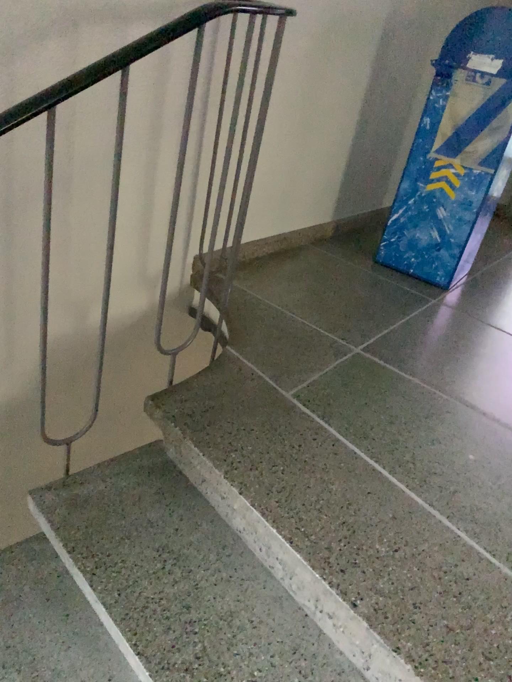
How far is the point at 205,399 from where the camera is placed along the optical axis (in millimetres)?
1502

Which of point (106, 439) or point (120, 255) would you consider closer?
point (120, 255)

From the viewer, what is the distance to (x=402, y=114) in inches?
116

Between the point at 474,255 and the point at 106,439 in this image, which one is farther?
the point at 474,255

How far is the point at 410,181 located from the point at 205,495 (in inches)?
66.9

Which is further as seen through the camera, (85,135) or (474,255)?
(474,255)

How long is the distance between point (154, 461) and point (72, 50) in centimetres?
106

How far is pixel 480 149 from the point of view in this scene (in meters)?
2.25

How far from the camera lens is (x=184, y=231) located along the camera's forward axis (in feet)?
6.67

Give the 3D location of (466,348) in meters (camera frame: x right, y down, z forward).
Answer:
(0.76, 0.06, 2.04)

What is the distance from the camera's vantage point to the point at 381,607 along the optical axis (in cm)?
105

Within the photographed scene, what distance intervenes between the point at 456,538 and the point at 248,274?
1325 mm

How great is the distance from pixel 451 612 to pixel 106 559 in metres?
0.70

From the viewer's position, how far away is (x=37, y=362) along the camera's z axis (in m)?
1.73

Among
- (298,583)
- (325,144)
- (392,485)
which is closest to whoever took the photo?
(298,583)

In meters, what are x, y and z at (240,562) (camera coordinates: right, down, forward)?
(-0.03, 0.52, 1.28)

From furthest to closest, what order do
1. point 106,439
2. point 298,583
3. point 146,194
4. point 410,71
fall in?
point 410,71, point 106,439, point 146,194, point 298,583

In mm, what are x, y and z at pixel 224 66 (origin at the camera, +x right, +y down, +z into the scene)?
(-90, -770, 1628)

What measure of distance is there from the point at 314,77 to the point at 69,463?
1766 millimetres

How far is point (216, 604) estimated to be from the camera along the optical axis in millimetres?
1175

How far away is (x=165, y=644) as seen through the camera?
1088 millimetres

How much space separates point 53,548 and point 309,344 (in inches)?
39.5

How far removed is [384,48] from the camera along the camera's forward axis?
2.59m
